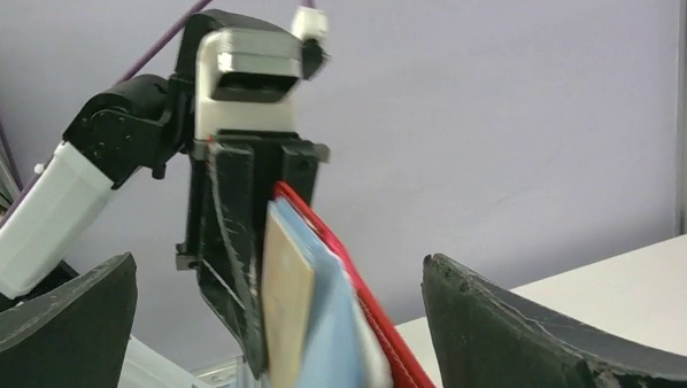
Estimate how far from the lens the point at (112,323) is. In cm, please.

11.9 cm.

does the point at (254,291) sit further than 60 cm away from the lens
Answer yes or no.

No.

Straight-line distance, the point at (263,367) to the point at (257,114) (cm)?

13.8 cm.

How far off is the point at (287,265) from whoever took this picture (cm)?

21.9 cm.

